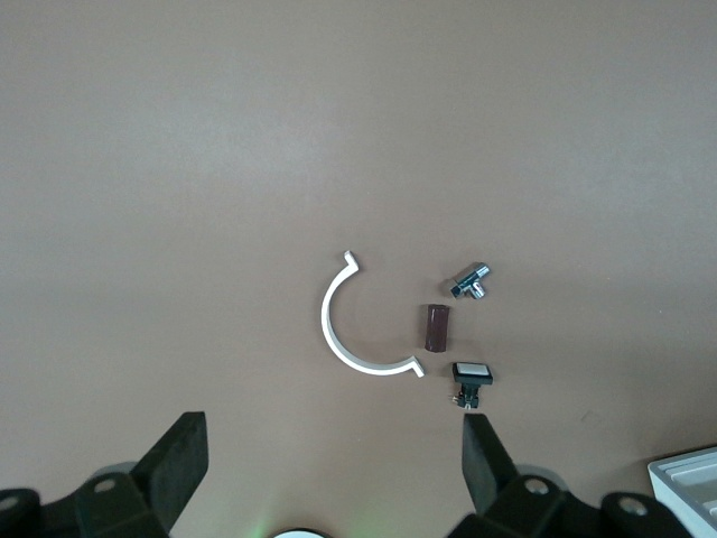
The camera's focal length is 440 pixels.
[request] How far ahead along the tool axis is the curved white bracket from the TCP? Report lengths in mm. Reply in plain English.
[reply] Looking down the gripper's axis, the fingertips are behind the curved white bracket by 435 mm.
